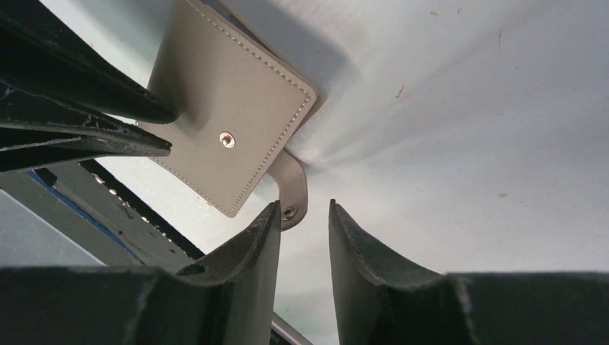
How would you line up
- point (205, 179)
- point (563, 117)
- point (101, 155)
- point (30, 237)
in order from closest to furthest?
point (563, 117), point (101, 155), point (205, 179), point (30, 237)

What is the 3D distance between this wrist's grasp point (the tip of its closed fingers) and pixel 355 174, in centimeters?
4.1

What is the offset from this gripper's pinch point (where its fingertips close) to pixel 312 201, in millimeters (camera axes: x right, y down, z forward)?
(5, 1, 46)

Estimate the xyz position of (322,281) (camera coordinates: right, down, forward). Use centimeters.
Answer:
(1.2, 8.6, 24.4)

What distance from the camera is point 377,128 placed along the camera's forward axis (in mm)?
154

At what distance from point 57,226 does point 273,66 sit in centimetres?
30.7

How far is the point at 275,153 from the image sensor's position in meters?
0.152

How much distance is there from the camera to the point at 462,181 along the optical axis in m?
0.158

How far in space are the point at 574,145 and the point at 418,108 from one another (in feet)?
0.222

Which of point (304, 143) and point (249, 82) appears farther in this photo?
point (304, 143)

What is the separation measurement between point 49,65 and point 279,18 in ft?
0.290

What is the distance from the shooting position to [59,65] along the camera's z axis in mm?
109

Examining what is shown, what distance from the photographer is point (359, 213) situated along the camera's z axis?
190 mm

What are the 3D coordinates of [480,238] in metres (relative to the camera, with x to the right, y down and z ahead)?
(0.100, 0.038, 0.176)

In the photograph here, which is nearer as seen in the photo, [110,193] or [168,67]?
[168,67]

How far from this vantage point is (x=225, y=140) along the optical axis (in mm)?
158

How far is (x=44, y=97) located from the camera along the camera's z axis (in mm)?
104

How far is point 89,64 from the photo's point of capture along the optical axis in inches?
4.61

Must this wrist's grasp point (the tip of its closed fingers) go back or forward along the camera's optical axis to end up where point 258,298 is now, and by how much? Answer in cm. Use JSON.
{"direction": "back", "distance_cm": 7.1}

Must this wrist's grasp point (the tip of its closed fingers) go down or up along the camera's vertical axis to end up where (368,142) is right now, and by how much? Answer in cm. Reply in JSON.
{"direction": "up", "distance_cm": 3.2}

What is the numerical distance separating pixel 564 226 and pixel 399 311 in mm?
161

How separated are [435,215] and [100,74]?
17.5 centimetres

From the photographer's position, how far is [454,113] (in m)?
0.139

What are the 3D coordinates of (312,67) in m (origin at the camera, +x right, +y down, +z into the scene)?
(0.003, -0.049, 0.144)

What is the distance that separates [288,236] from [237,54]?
133mm

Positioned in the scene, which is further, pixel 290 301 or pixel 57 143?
pixel 290 301

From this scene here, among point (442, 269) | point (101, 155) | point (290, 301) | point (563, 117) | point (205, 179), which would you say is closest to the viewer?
point (563, 117)
